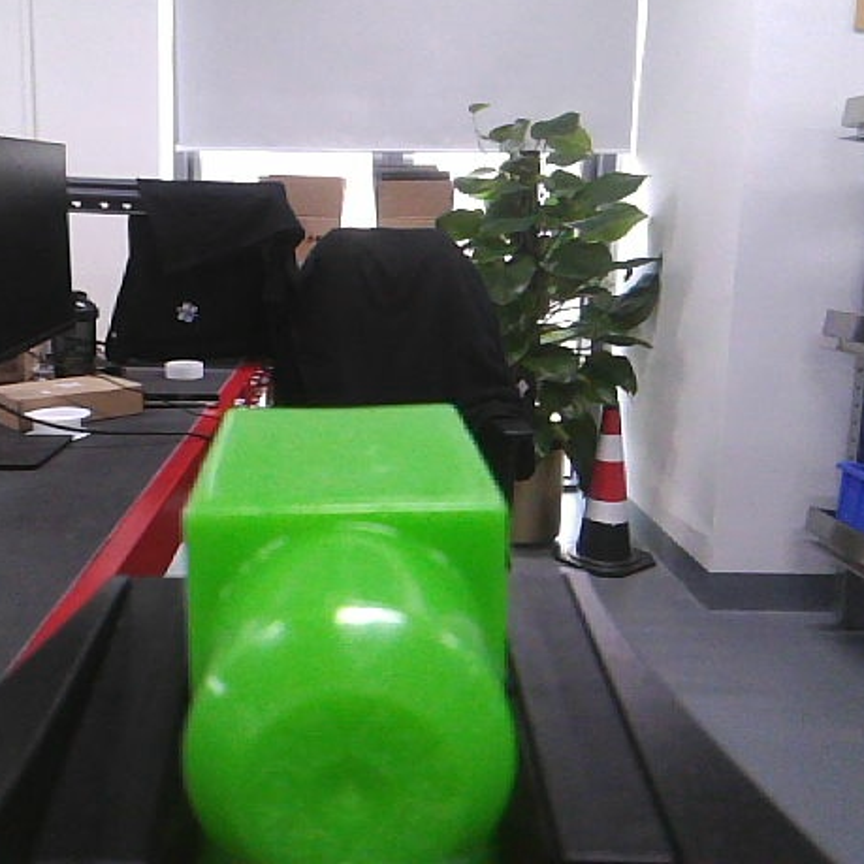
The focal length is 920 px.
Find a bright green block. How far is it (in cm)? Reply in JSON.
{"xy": [349, 736], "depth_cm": 7.5}
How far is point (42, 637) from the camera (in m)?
0.79
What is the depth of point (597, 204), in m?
2.90
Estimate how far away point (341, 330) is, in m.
2.22
